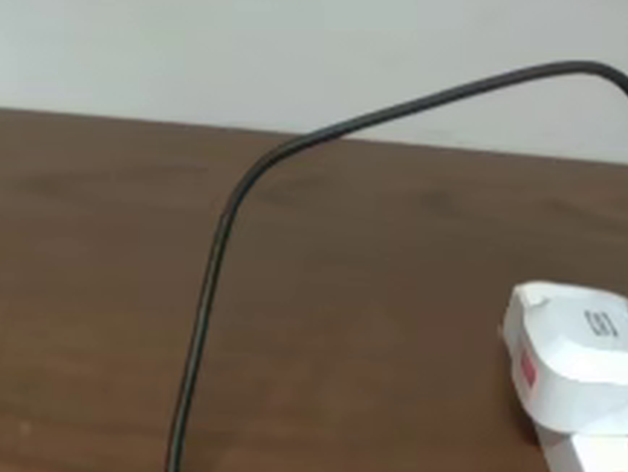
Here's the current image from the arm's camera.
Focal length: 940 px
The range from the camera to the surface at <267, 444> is 35.0 centimeters.
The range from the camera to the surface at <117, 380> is 37.1 centimeters.
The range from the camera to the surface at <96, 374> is 37.3 centimeters.
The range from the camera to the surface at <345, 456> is 35.0 centimeters.
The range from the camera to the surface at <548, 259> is 49.8 centimeters.
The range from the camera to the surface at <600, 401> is 34.0 centimeters.
